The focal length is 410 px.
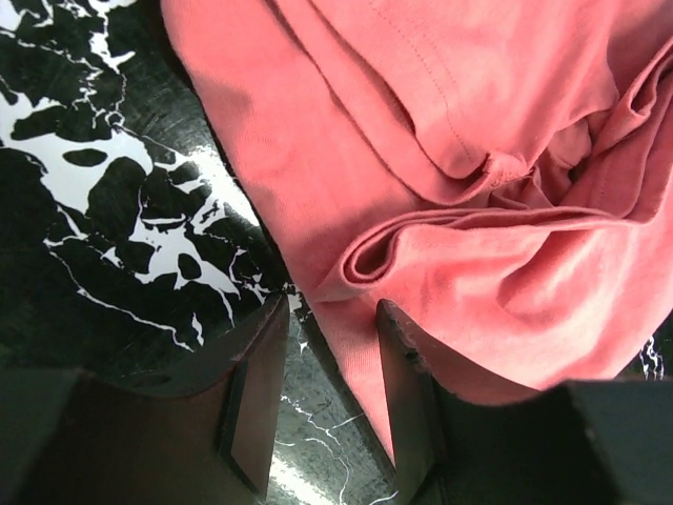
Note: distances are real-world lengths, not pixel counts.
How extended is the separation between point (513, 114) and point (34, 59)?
160mm

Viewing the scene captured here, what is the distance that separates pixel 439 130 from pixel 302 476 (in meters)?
0.158

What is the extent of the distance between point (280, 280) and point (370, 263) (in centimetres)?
3.5

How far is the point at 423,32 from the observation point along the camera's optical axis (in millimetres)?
135

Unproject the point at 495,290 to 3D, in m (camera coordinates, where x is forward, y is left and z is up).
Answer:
(0.180, -0.069, -0.015)

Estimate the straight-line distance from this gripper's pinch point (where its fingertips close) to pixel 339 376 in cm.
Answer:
4.3

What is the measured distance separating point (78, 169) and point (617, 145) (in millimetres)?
211

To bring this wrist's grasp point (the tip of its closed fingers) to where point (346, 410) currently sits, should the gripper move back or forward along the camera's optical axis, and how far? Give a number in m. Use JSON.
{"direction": "forward", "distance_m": 0.035}

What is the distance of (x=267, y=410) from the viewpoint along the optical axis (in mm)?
105

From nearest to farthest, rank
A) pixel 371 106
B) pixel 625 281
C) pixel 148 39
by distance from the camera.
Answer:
pixel 148 39, pixel 371 106, pixel 625 281

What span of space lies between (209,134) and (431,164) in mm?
82

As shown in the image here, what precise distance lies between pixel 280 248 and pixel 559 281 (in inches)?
5.26

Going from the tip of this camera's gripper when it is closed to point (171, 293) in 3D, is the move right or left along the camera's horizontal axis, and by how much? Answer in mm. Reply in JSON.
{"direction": "left", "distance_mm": 52}

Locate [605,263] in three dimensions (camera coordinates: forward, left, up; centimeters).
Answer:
(20.7, -13.6, -0.4)

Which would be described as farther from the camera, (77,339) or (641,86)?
(641,86)

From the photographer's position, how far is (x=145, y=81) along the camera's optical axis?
113mm

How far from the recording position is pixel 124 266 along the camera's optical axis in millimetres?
123

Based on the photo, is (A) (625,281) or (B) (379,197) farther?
(A) (625,281)

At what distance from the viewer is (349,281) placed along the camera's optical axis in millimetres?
130

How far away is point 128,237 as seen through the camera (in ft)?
0.400

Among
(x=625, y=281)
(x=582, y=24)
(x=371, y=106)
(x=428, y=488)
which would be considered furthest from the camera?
(x=625, y=281)

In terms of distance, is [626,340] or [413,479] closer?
[413,479]

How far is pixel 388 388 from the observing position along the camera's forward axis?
11.9cm

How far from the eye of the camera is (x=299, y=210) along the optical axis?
13.7 cm

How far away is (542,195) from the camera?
0.179m

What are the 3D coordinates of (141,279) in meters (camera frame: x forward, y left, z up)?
(0.127, 0.061, -0.007)

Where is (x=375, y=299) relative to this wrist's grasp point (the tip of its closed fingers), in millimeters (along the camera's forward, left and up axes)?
(4, -16, 3)
